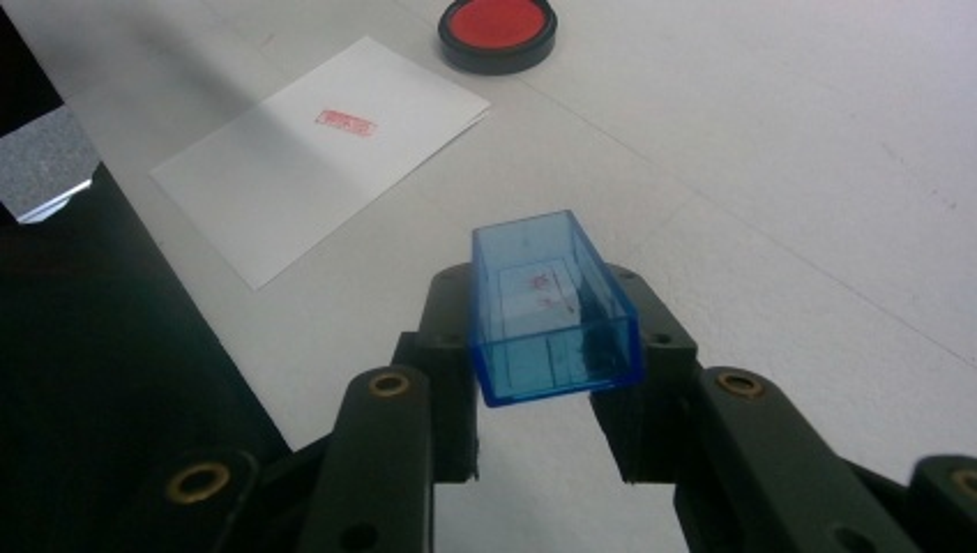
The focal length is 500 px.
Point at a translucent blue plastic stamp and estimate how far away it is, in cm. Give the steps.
Location: (554, 342)
Opposite edges: (472, 318), (622, 293)
Size in the image = sqrt((622 - 472)**2 + (318 - 293)**2) = 152 px
Real size ~ 2.4 cm
Depth = focal length * real size / size in the image = 500 * 2.4 / 152 = 7.9 cm
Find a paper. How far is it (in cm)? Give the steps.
Location: (273, 180)
Opposite edges: (202, 232), (418, 67)
Size in the image = sqrt((418 - 202)**2 + (232 - 67)**2) = 272 px
Real size ~ 14.8 cm
Depth = focal length * real size / size in the image = 500 * 14.8 / 272 = 27.2 cm
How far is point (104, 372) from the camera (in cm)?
20.5
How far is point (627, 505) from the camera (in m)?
0.16
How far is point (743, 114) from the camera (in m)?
0.26
